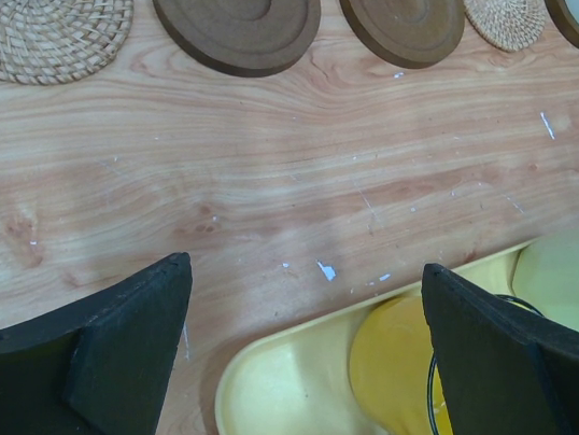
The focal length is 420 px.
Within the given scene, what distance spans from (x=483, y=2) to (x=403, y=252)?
235mm

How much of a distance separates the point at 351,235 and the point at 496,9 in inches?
9.87

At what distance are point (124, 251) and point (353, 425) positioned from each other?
16.9 cm

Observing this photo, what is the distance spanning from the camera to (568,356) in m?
0.07

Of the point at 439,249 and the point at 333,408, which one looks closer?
the point at 333,408

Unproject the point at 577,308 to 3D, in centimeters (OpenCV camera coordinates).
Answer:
(19.1, 6.0, 26.8)

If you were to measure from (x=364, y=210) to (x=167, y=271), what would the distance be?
0.18 metres

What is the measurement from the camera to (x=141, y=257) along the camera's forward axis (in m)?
0.23

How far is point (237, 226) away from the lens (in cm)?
25.2

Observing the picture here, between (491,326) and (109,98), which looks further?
(109,98)

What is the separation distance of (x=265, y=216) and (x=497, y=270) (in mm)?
184

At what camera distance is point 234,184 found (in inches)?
10.06

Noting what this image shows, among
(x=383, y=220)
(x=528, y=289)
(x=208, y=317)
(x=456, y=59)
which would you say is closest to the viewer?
(x=208, y=317)

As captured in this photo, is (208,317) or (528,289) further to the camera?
(528,289)

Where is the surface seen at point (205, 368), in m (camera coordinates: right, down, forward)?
(-0.046, 0.083, 0.232)

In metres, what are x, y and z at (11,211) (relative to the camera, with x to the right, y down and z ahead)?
(-0.139, -0.003, 0.214)

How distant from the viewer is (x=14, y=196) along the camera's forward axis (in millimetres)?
216

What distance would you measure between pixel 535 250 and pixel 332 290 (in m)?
0.17

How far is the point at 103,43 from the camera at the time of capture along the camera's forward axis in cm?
23.9

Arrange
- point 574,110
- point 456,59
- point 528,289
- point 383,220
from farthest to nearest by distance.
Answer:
point 574,110, point 456,59, point 528,289, point 383,220

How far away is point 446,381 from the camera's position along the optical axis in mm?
118

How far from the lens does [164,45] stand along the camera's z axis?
0.837ft

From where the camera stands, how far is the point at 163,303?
122 mm
